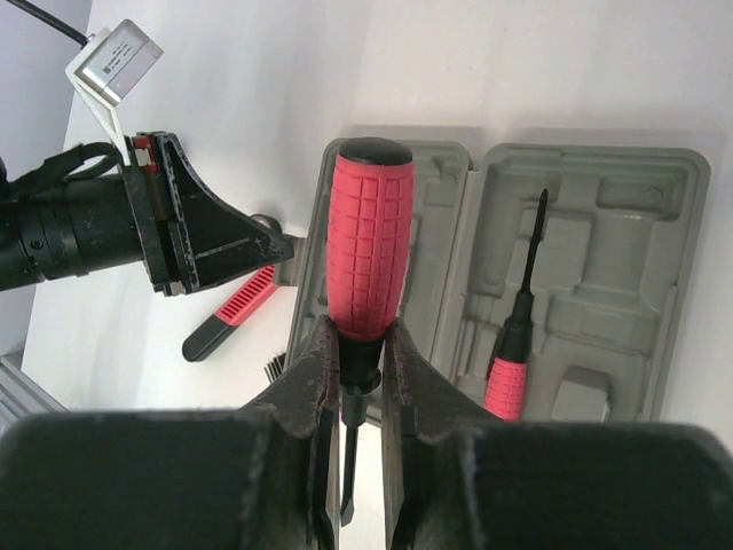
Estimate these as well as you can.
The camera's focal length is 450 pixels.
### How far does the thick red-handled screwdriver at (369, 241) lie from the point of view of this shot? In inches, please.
4.5 in

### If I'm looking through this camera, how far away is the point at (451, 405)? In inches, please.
3.1 in

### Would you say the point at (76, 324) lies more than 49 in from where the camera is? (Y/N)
N

